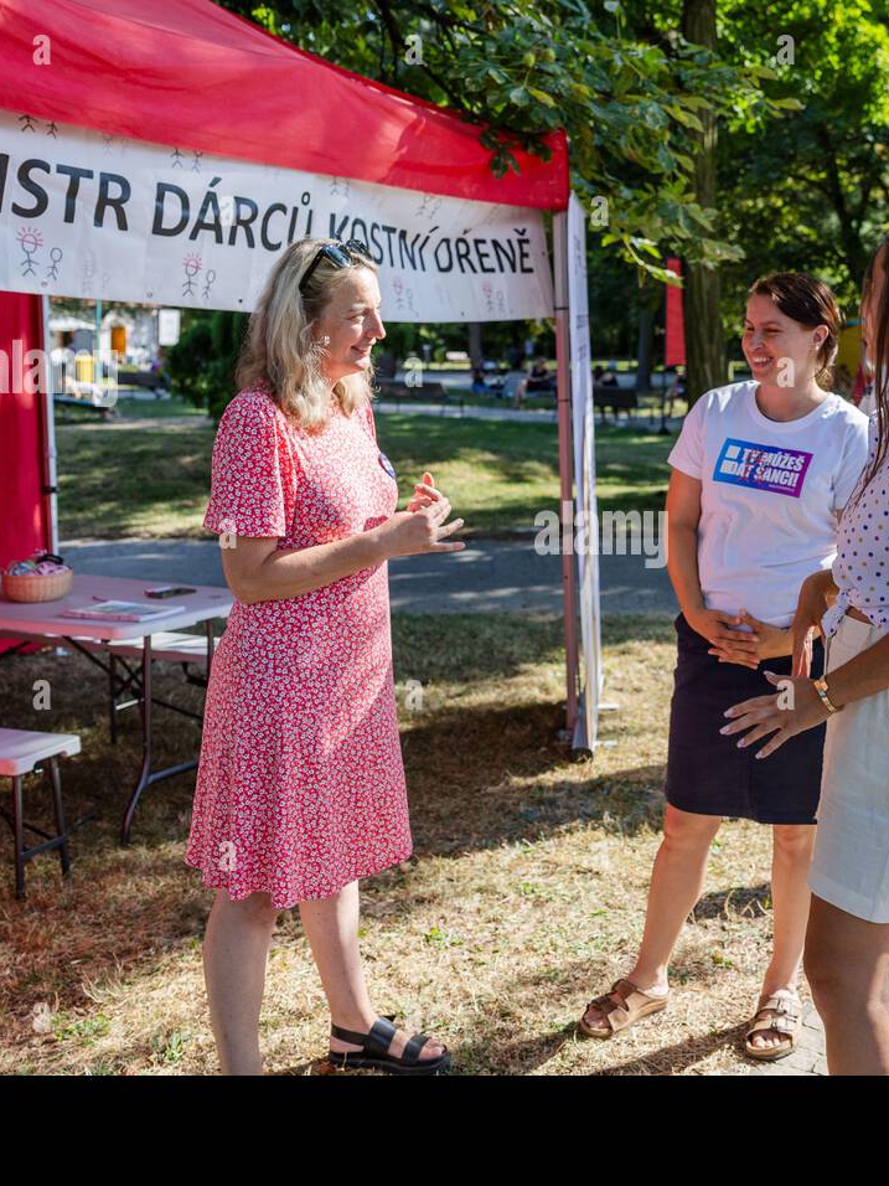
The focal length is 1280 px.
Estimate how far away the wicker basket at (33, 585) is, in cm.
562.1
